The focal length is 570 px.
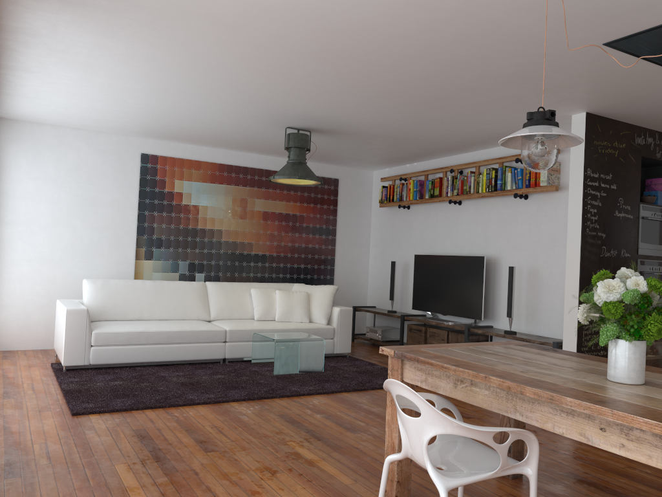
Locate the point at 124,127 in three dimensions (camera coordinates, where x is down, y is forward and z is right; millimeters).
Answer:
(-1342, 6381, -2299)

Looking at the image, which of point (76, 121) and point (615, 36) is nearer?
point (615, 36)

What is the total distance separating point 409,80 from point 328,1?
4.52 ft

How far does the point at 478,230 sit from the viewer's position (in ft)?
21.8

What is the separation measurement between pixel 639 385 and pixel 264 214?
19.6ft

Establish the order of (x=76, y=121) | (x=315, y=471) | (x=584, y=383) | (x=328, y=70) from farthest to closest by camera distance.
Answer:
(x=76, y=121) > (x=328, y=70) > (x=315, y=471) > (x=584, y=383)

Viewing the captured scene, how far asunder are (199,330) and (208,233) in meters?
1.83

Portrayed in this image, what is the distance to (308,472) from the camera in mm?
3103

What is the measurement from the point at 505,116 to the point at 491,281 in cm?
203

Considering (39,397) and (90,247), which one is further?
(90,247)

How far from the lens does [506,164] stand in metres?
6.32

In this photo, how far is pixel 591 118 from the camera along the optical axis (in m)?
4.89

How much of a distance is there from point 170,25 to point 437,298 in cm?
457

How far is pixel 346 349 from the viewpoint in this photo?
21.9ft

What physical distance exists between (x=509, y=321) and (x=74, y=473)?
14.1 ft

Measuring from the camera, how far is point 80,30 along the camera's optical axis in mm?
3576

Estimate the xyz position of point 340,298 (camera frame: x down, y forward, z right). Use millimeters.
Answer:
(718, 8320, 136)

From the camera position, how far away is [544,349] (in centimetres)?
302

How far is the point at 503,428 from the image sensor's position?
201 cm

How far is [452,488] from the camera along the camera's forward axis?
2.04m

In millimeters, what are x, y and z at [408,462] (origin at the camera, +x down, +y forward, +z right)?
(1037, 2783, 378)

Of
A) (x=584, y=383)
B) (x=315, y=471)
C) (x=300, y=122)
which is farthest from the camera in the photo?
(x=300, y=122)

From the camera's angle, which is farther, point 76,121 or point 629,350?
point 76,121
